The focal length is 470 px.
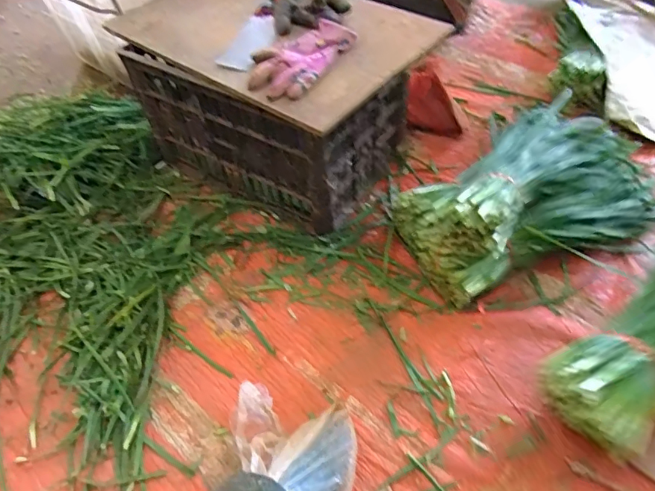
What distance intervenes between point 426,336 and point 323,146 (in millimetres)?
360

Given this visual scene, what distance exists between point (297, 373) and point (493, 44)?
1.057 meters

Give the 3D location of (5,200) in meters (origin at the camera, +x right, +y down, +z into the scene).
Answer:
(-0.713, -0.098, 1.016)

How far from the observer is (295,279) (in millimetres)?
867

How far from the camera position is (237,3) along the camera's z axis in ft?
3.170

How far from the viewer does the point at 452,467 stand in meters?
0.657

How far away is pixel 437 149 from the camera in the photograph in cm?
110.0

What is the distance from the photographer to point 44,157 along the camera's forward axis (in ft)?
3.240

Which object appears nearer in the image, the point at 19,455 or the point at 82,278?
the point at 19,455

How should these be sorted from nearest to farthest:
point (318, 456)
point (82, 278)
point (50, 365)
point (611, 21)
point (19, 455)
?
1. point (318, 456)
2. point (19, 455)
3. point (50, 365)
4. point (82, 278)
5. point (611, 21)

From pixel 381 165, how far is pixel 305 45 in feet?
0.982

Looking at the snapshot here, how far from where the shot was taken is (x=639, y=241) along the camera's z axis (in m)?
0.855

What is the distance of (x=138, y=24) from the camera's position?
2.974 feet

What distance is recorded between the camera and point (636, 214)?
34.34 inches

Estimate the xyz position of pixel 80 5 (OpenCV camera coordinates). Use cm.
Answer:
(-58.3, -56.6, 110.3)

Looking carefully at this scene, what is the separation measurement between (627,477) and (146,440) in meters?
0.675

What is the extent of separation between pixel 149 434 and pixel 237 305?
0.254 m

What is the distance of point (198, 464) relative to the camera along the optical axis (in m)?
0.676

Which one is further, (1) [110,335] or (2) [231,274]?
(2) [231,274]

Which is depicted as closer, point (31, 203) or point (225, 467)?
point (225, 467)

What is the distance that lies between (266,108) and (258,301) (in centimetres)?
33.5

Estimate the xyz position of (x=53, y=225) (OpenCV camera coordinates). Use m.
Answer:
(-0.566, -0.042, 0.952)

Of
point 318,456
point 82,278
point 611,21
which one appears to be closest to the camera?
point 318,456
